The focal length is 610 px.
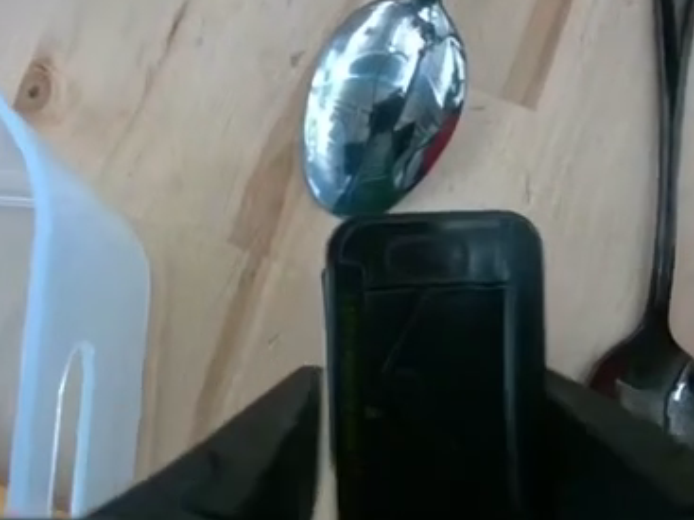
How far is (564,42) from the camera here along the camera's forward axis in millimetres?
172

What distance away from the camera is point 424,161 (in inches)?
6.40

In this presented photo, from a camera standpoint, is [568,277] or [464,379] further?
[568,277]

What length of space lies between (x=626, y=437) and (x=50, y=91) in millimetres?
159

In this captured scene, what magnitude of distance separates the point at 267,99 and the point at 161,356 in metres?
0.074

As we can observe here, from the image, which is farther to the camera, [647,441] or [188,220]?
[188,220]

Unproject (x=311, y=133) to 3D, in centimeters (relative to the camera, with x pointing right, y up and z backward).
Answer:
(-0.9, 3.3, -16.3)

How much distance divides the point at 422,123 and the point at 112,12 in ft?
0.288

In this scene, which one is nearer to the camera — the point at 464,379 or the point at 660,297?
the point at 464,379

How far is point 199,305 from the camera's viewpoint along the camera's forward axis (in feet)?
0.533

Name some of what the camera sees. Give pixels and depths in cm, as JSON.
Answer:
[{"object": "silver spoon", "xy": [382, 97], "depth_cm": 15.9}, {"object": "tin", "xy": [435, 407], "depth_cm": 8.1}, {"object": "black spoon", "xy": [672, 220], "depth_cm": 17.0}]

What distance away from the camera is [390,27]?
0.160m

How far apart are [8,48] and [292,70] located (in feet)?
0.244

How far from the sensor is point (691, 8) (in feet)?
0.568

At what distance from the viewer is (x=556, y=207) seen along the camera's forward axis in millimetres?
169

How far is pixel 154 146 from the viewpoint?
0.165 metres

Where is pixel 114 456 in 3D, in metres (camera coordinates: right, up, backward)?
(-0.059, -0.050, -0.156)

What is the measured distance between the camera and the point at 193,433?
160 millimetres
